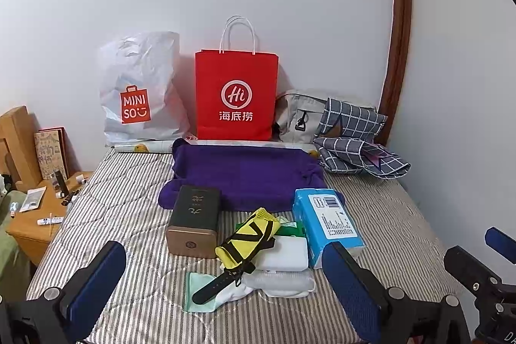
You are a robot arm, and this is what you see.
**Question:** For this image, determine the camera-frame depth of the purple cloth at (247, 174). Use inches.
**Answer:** The purple cloth at (247, 174) sits about 22.8 in away.

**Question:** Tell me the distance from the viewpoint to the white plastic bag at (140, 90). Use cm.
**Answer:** 56.1 cm or so.

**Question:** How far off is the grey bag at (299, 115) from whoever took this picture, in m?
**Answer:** The camera is 0.675 m from the grey bag at (299, 115).

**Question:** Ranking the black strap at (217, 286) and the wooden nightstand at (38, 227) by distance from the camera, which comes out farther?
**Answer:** The wooden nightstand.

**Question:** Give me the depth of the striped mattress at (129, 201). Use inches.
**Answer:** Its depth is about 19.2 in.

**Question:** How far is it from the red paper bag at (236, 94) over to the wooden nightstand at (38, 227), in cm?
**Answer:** approx 77.1 cm

